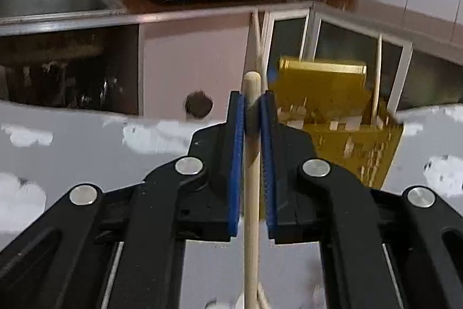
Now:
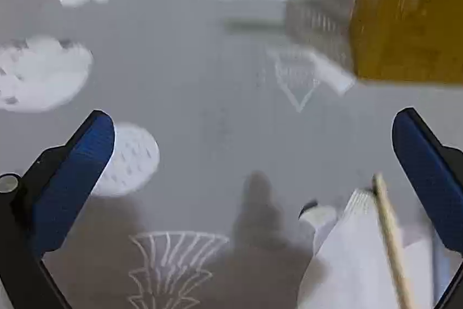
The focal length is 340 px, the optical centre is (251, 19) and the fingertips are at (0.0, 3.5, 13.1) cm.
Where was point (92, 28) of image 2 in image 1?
[41, 167]
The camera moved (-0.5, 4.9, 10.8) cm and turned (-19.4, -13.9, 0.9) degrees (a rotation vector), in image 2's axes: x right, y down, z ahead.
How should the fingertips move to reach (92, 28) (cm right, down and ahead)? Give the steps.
Match in image 1: (41, 167)
Lens distortion: too large to triangulate
Depth ~ 30.4 cm
Right of the camera ~ -15.4 cm
Down from the camera ~ 0.9 cm
Offset = (right, down, depth) - fingertips = (-15.4, 0.9, 30.4) - (0.0, 3.5, 13.1) = (-15.4, -2.6, 17.3) cm
Would closing now pinch that exact spot? no
